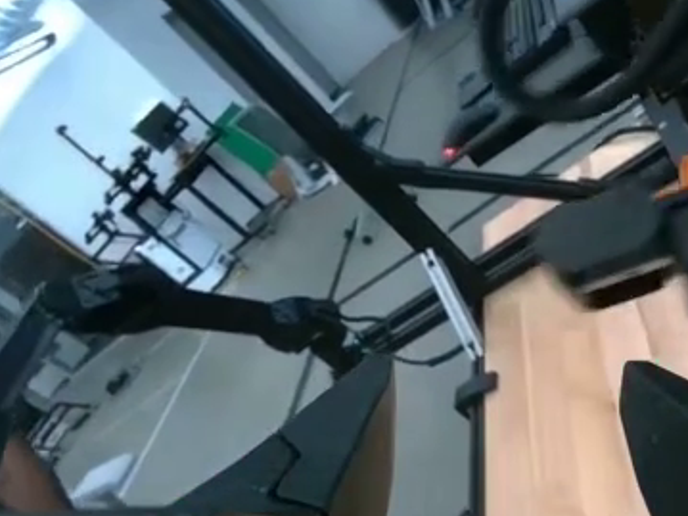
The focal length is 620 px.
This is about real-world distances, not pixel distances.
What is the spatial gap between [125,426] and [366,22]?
4037 millimetres

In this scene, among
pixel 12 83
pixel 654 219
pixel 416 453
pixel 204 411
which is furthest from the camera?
pixel 12 83

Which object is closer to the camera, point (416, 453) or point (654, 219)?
point (654, 219)

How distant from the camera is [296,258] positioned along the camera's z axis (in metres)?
4.852

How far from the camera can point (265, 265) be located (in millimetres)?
5304

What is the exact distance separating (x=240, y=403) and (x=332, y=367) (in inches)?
111.99

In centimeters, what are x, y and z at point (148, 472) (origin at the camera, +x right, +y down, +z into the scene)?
(-118.4, 132.8, 400.3)

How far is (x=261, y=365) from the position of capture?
3855 millimetres

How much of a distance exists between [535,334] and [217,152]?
542.6cm

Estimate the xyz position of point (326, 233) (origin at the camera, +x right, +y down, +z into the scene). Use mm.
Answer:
(-111, -184, 4780)

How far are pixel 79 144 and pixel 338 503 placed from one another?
6189 millimetres

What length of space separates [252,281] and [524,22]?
4.229 metres

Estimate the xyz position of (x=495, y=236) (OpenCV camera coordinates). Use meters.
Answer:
(0.227, -0.032, 0.910)

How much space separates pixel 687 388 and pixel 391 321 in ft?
2.857

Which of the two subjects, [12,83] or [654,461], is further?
[12,83]

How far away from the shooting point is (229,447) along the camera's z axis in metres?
3.348

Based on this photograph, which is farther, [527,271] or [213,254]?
[213,254]

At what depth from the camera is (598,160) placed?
2.756 ft

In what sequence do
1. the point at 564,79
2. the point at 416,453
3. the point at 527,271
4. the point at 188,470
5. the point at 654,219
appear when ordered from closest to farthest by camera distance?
the point at 654,219 → the point at 416,453 → the point at 527,271 → the point at 564,79 → the point at 188,470

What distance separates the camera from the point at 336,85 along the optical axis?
6.013m

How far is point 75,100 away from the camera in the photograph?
5706 mm

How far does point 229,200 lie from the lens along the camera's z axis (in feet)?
19.484

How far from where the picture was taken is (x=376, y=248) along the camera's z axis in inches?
149.72
